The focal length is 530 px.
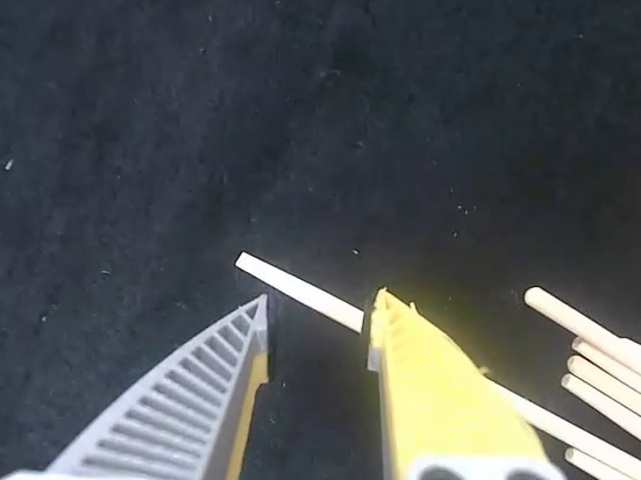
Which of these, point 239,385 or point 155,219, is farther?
point 155,219

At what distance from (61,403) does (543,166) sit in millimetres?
154

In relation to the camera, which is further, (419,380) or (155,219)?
(155,219)

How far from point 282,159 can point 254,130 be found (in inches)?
0.46

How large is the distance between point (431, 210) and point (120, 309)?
0.093 metres

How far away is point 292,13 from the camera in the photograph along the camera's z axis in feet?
0.503

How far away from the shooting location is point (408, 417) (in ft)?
0.294

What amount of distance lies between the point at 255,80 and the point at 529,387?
0.120 metres

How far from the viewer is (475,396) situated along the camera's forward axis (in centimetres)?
9.5

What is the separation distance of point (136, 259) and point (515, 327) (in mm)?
111

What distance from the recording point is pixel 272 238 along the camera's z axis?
153 mm

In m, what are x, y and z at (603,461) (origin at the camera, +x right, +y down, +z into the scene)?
(0.083, 0.065, 0.155)

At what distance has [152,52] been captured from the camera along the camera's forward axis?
15.2cm

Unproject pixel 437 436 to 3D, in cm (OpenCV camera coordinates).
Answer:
(1.9, 3.2, 8.5)

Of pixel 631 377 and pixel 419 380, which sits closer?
pixel 419 380

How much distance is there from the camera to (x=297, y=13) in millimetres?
153

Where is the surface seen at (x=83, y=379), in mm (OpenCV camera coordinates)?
(-67, 39, 151)

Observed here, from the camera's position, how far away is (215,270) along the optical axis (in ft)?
0.499

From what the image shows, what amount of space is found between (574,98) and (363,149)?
65mm

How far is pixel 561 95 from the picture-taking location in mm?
156

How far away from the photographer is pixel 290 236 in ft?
0.502
